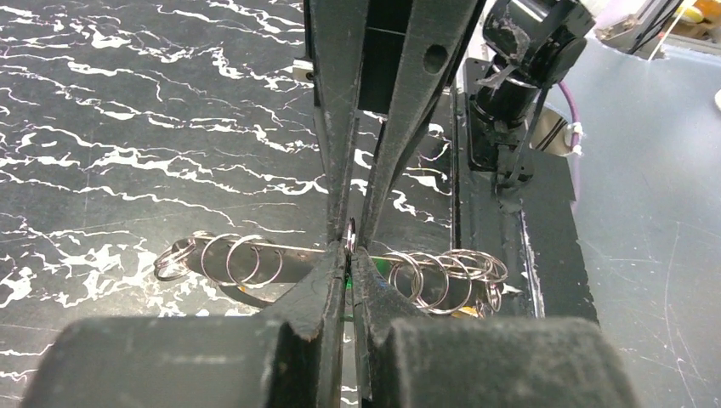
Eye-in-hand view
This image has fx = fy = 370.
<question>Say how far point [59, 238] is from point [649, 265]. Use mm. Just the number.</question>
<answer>518</answer>
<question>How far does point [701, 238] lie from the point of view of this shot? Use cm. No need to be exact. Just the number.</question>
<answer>38</answer>
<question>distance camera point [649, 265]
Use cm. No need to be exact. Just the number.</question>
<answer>35</answer>
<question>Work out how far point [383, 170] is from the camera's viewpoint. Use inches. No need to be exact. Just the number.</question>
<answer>5</answer>
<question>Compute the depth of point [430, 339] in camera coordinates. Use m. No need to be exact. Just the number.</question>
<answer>0.03</answer>
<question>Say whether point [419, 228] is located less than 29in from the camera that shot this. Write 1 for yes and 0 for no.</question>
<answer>1</answer>
